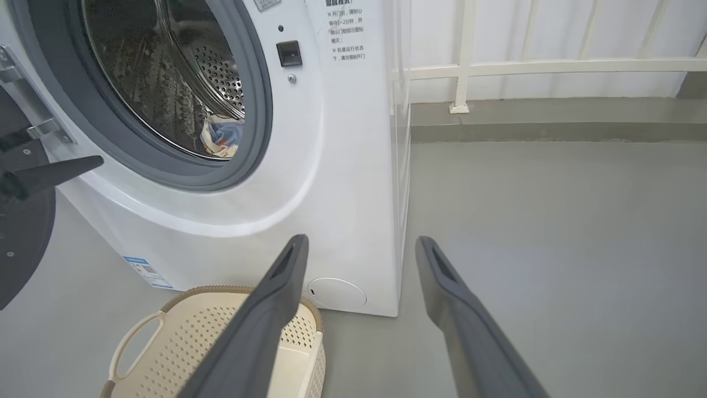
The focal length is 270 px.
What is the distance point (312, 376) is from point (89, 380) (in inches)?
18.45

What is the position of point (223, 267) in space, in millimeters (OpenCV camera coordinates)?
(-225, 120, 474)

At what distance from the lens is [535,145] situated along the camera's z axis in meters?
0.866

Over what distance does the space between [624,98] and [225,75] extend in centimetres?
128.9

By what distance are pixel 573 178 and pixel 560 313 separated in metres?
0.437

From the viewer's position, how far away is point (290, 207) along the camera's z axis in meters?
0.357

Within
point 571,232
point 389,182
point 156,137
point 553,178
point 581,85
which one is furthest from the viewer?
point 581,85

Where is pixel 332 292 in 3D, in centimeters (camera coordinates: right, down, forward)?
(-3.3, 15.6, 45.4)

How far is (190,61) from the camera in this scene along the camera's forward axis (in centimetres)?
57.1

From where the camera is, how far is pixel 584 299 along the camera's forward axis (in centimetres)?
45.8

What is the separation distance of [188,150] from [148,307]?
0.384 m

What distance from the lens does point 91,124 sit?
35.5 centimetres

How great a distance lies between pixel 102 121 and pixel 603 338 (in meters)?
0.811

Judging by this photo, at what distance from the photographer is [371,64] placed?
0.227 meters

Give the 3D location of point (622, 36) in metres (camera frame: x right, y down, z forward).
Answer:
(0.839, -0.508, 0.790)

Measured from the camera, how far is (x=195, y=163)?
1.353ft

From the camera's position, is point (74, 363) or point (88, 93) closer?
point (88, 93)

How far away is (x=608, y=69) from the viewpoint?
32.37 inches

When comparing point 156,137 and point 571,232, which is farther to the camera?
point 571,232

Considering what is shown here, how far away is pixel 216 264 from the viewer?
0.472 m

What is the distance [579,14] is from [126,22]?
1.158 m

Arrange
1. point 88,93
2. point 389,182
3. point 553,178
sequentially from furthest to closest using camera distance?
point 553,178
point 88,93
point 389,182
